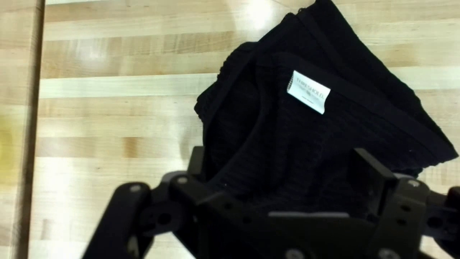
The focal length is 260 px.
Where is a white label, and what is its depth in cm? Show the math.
Position in the image: (306, 89)
Opposite edges: (289, 82), (324, 101)
Size in the image = √((324 - 289)² + (101 - 82)²) = 40 px
Actual size ≈ 3.7 cm
Depth = focal length × actual size / size in the image = 260 × 3.7 / 40 = 24.1 cm
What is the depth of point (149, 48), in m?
0.334
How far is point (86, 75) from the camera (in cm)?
34.0
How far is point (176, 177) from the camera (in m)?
0.115
